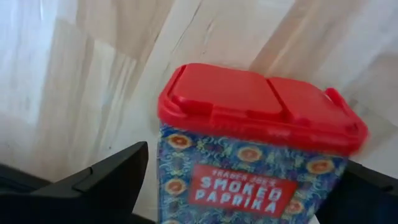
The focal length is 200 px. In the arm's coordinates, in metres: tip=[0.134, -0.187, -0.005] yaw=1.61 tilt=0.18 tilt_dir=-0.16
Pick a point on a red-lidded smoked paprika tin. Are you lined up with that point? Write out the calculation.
Red-lidded smoked paprika tin: at (258, 146)
Spot straight below the gripper: (219, 149)
Offset right in the image ~ 0.008 m
Offset up in the image ~ 0.032 m
Image right, in the arm's axes = (cos(yaw), sin(yaw)) = (cos(1.61), sin(1.61)) = (-0.039, 0.999)
Image up, in the arm's axes = (-sin(yaw), cos(yaw)) = (-0.999, -0.039)
Move = offset right * image right + offset up * image up = 0.008 * (-0.039, 0.999) + 0.032 * (-0.999, -0.039) = (-0.032, 0.007) m
New position = tip + move = (0.134, -0.187) + (-0.032, 0.007) = (0.102, -0.180) m
Length of the move = sqrt((-0.032)**2 + 0.007**2) = 0.033 m
Lined up (within 0.02 m)? 0.033 >= 0.02, so no
